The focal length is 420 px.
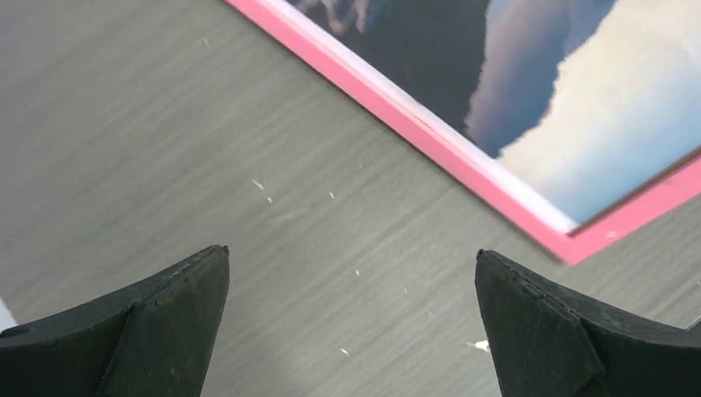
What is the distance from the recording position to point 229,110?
1.273 feet

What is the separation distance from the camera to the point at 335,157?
38.3 centimetres

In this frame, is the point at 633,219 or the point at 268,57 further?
the point at 268,57

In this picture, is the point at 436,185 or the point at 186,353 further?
the point at 436,185

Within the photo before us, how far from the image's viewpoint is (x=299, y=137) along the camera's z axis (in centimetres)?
38.5

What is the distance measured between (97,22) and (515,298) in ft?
1.472

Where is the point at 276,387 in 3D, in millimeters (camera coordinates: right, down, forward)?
(-65, 164, 361)

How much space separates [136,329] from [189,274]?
2.8 cm

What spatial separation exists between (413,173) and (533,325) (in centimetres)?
28.6

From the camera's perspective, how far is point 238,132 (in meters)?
0.386

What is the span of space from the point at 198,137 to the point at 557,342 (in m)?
0.361

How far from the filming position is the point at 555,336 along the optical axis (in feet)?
0.291

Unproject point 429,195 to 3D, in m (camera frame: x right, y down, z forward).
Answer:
(0.072, -0.003, 0.378)

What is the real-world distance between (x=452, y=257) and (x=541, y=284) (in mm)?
273

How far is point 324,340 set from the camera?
36.5 centimetres

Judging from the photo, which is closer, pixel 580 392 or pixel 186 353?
pixel 580 392

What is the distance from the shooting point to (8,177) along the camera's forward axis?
0.382 metres

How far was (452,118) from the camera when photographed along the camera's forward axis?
371 mm

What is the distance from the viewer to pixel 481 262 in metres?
0.142

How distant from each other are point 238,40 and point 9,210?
25.9 centimetres

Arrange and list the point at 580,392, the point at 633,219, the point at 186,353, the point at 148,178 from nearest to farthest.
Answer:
the point at 580,392 < the point at 186,353 < the point at 633,219 < the point at 148,178

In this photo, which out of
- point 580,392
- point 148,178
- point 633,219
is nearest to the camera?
point 580,392

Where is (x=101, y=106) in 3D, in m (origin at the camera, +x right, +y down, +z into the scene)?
(-0.231, -0.085, 0.389)
